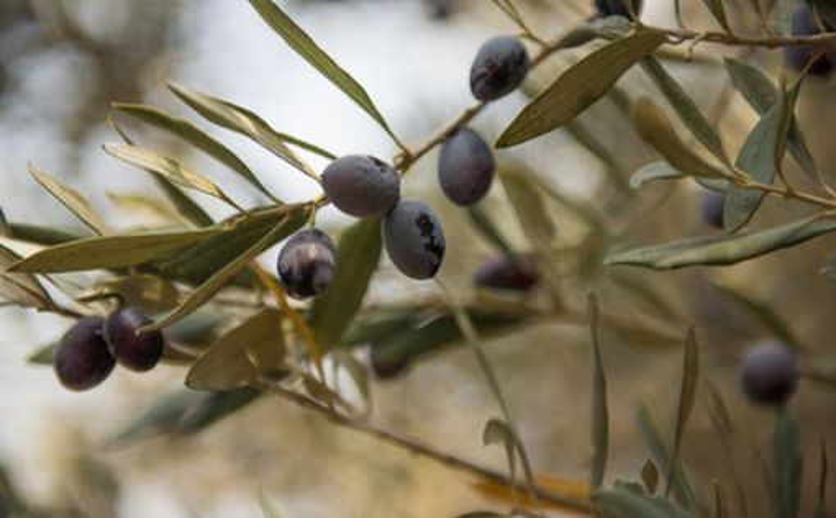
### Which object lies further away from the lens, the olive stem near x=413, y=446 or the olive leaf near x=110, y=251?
The olive stem.

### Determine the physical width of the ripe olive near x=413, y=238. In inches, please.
0.5 in.

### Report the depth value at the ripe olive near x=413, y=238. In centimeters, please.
46.6 cm.

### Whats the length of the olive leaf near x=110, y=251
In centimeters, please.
4.9 cm.

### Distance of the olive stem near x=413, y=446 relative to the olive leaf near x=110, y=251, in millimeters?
146 mm.

